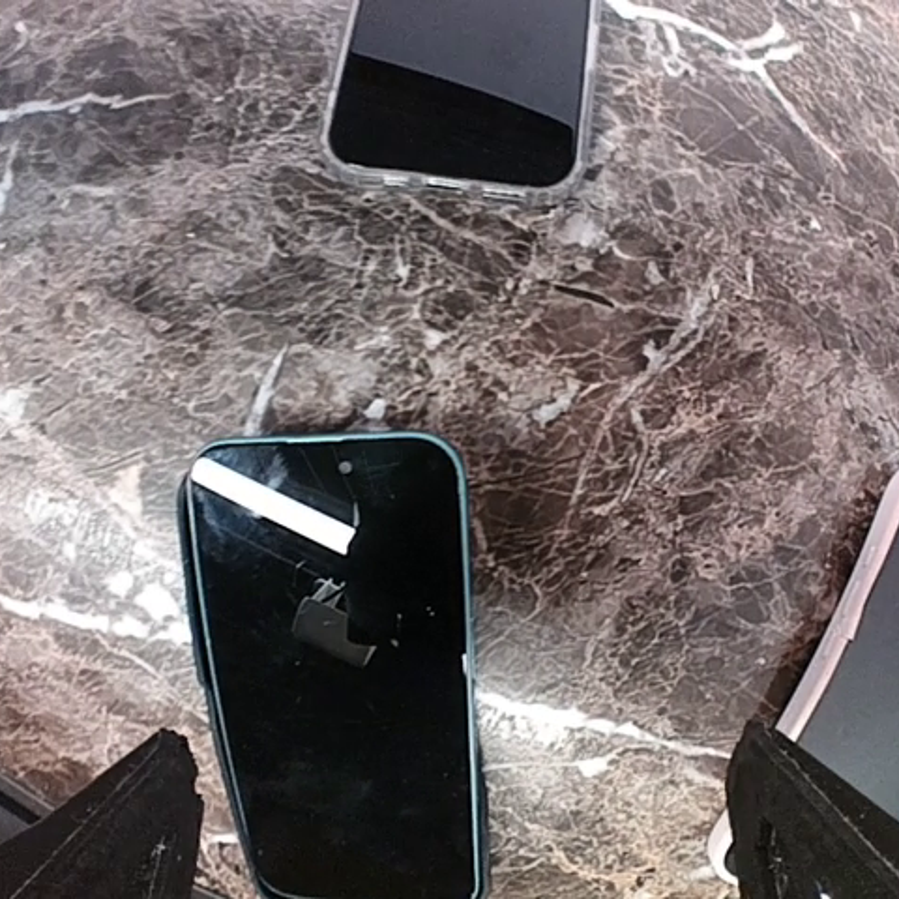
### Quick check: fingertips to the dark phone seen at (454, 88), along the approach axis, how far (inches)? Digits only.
5.0

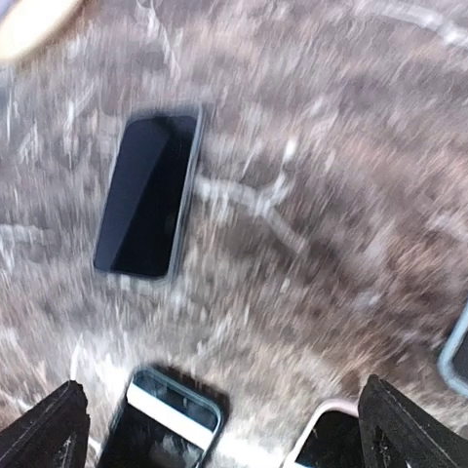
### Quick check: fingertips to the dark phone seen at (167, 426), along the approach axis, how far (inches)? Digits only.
2.6

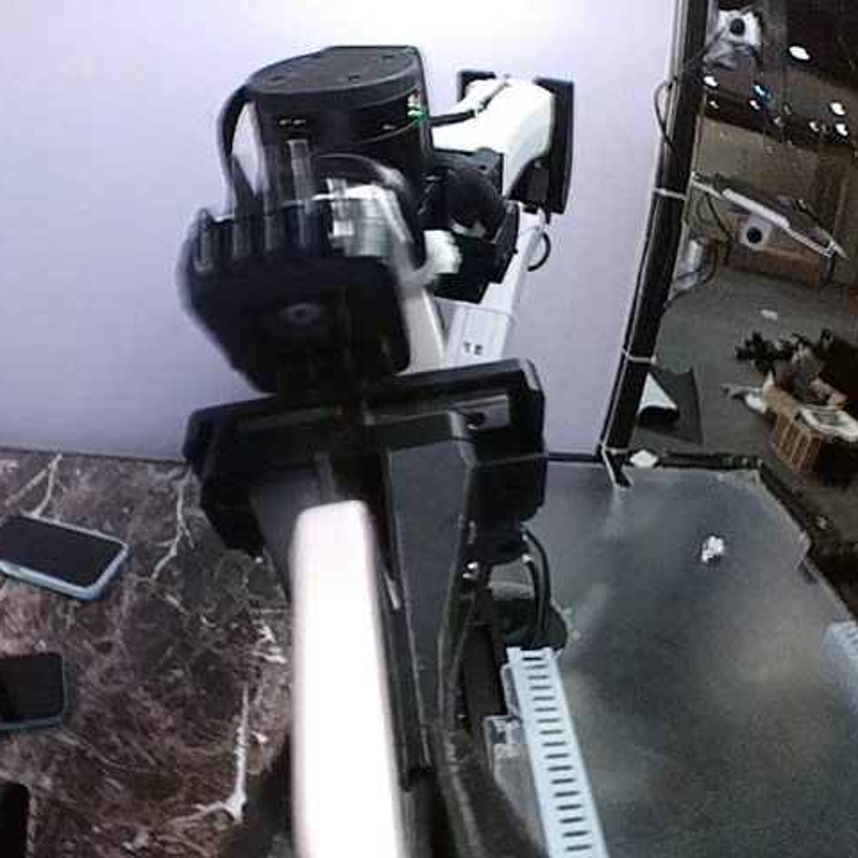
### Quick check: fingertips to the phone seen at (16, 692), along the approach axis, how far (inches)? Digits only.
8.2

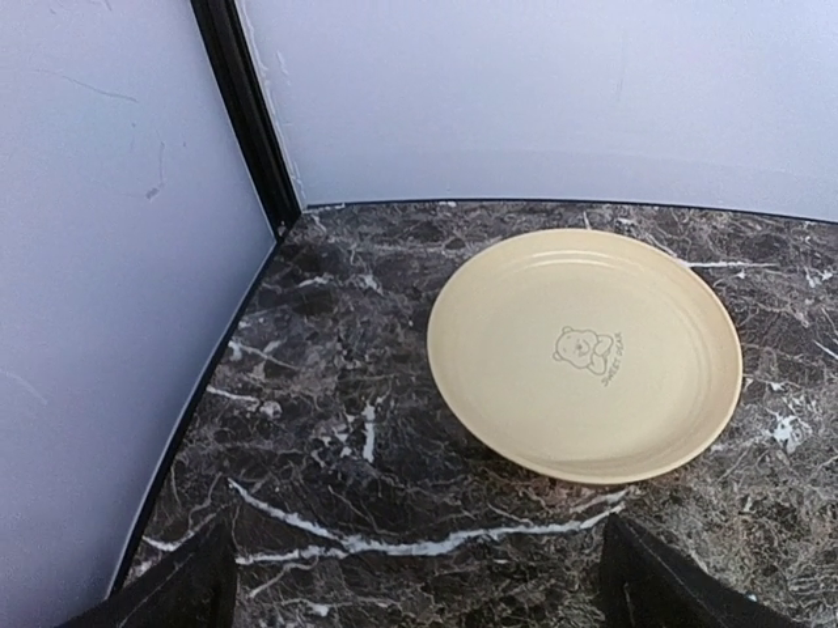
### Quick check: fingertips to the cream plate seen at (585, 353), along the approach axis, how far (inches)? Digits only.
6.9

